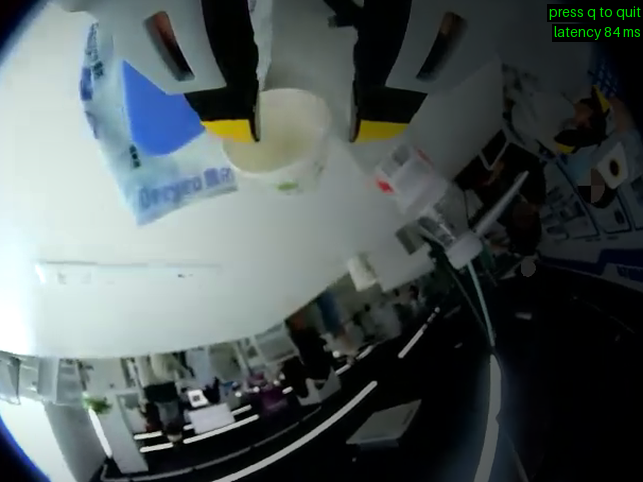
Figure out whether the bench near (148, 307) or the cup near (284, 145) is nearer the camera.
The cup.
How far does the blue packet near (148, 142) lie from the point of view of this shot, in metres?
0.12 m.
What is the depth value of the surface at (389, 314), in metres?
4.76 m.
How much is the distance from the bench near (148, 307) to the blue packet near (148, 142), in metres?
0.34 m.
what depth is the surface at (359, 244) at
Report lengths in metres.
0.55 m.
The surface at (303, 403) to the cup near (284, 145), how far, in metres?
5.36 m.
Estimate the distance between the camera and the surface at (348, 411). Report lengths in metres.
3.55 m.
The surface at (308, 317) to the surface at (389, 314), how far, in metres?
2.25 m.
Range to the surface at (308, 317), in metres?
3.44 m.
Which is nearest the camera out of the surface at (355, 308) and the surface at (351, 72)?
The surface at (351, 72).
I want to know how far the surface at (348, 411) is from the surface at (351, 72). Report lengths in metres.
4.96 m.
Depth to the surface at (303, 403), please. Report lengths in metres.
4.03 m.
